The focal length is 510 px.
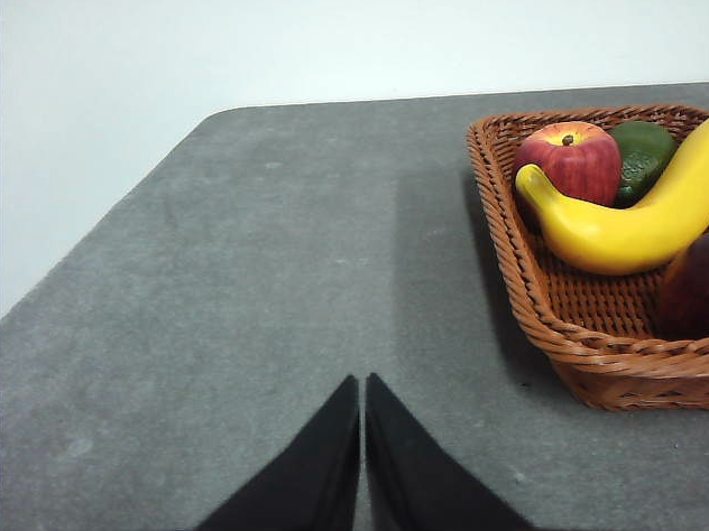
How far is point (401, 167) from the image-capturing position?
20.04 inches

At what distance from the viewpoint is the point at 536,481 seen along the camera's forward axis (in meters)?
0.221

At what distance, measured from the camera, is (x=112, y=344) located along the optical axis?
318mm

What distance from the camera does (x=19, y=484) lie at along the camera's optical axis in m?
0.241

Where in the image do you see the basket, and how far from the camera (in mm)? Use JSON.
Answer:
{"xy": [578, 345], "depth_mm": 204}

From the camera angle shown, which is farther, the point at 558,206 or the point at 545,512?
the point at 558,206

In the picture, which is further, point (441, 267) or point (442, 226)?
point (442, 226)

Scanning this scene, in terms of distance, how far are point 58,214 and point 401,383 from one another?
75.9 centimetres

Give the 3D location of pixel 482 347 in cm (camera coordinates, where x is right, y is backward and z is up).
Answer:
(7.3, -29.0, -4.7)

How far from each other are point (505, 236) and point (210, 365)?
0.595 ft

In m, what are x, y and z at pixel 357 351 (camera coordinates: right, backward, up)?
(0.002, -0.296, -0.050)

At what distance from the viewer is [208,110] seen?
0.726m

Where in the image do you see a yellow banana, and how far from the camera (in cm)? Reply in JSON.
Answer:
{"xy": [631, 222], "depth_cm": 28.8}

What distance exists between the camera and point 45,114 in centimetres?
74.3

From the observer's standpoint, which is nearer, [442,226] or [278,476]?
[278,476]

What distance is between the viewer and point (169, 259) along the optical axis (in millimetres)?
396

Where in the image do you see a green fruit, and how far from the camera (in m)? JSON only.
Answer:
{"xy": [647, 155], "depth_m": 0.351}

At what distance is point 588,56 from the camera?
665mm

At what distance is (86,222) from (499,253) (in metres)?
0.766

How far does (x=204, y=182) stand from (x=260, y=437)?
331 millimetres

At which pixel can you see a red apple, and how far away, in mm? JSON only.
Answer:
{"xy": [570, 161], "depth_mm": 317}
